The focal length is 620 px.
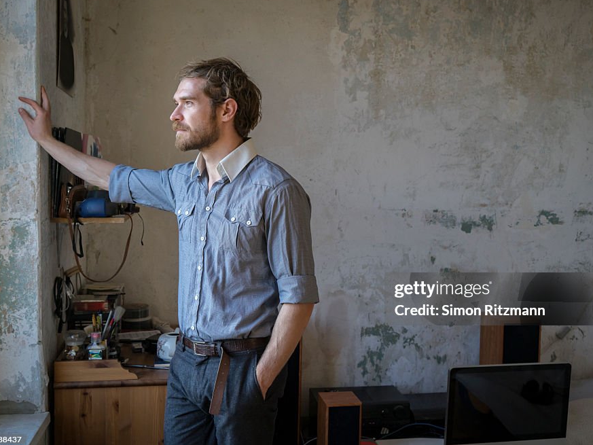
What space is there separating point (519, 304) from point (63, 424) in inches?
101

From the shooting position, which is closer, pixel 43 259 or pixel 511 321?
pixel 43 259

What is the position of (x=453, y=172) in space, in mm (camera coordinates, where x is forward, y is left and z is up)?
(3469, -890, 285)

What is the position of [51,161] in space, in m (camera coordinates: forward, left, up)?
(2.35, 0.92, 0.23)

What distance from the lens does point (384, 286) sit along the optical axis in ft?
11.4

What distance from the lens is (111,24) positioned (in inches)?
123

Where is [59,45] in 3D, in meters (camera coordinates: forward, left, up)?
(2.53, 0.96, 0.72)

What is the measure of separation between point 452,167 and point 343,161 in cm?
63

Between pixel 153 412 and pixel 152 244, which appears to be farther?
pixel 152 244

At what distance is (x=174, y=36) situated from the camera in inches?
125

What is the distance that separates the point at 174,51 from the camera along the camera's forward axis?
125 inches

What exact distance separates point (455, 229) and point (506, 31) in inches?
45.6

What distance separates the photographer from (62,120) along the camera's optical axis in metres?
2.63

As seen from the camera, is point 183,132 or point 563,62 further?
point 563,62

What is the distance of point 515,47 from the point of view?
3.48m

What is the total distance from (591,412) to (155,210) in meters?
2.55

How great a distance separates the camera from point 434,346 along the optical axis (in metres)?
3.55

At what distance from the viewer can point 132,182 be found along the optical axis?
2265 millimetres

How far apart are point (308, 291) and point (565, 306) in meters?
2.42

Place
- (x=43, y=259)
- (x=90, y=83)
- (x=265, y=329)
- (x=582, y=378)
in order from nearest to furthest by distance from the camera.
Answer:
(x=265, y=329)
(x=43, y=259)
(x=90, y=83)
(x=582, y=378)

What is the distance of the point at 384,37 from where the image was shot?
335cm

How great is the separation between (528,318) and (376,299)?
0.95 m

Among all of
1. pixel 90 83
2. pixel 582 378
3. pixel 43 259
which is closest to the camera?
pixel 43 259
